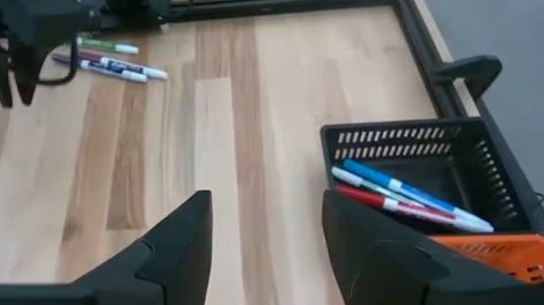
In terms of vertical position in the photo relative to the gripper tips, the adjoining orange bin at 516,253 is further down.
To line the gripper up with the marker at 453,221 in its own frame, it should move 187 millimetres right and 131 millimetres down.
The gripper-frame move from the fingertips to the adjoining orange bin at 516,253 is 217 millimetres right, 135 millimetres down and 150 millimetres forward.
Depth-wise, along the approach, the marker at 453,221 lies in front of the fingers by 190 millimetres.
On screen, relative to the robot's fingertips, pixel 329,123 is higher.
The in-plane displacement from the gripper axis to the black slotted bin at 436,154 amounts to 198 millimetres right and 93 millimetres down.
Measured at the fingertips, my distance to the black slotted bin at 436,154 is 336 millimetres.
